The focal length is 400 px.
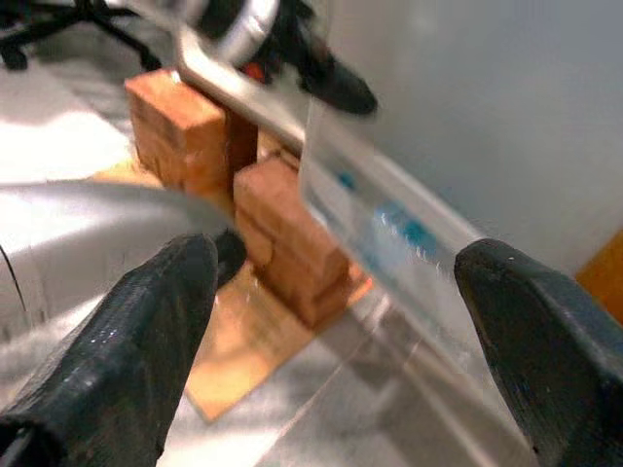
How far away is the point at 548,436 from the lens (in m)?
0.07

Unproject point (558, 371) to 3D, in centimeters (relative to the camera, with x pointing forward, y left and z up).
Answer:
(6.4, -4.1, -2.3)

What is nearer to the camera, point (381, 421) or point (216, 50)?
point (216, 50)

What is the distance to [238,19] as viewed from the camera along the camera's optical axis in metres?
0.24

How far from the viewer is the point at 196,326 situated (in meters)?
0.09

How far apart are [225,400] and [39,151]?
29.28 inches

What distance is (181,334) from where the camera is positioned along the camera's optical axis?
78 millimetres

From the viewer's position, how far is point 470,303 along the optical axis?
93 mm

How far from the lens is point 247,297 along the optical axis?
0.73 metres

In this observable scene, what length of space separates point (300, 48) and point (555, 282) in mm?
226

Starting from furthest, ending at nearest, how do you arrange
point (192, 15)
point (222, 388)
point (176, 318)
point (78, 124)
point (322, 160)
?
point (78, 124) → point (222, 388) → point (322, 160) → point (192, 15) → point (176, 318)

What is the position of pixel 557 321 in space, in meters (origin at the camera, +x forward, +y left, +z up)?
(0.064, -0.041, -0.015)

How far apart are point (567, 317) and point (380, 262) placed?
0.33m

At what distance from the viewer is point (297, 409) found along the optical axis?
62.1 cm

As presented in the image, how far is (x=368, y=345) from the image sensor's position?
2.317ft

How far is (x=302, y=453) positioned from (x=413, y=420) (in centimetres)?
18.7

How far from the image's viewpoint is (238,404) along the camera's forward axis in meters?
0.61

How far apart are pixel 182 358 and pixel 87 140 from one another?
106.4 centimetres

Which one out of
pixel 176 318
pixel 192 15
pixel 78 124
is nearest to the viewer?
pixel 176 318

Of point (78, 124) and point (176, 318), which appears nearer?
point (176, 318)

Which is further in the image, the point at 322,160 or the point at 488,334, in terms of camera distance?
the point at 322,160

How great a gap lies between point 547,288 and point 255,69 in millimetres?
228

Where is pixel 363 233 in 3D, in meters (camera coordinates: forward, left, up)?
(0.403, -0.054, -0.005)
